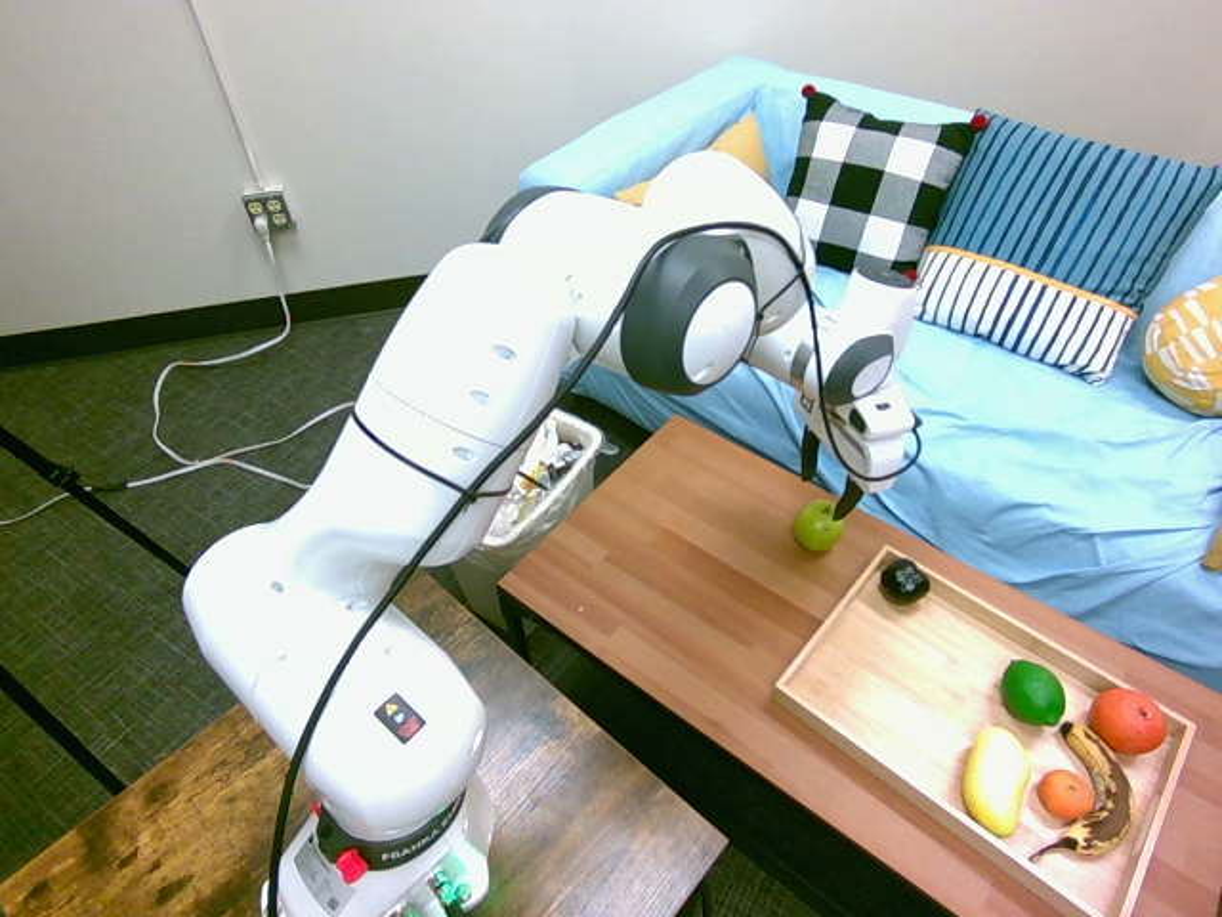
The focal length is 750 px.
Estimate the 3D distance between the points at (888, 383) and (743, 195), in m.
0.449
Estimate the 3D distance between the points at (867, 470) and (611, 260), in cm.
55.4
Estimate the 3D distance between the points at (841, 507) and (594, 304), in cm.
63.6
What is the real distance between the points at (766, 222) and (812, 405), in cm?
51.3
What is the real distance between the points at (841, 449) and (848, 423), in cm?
5.8
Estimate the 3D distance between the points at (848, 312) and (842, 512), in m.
0.312
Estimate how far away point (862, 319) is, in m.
0.821
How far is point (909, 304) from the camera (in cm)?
84.8
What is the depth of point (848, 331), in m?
0.813
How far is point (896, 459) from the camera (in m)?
0.916
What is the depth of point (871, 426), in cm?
89.0
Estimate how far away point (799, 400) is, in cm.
106.9
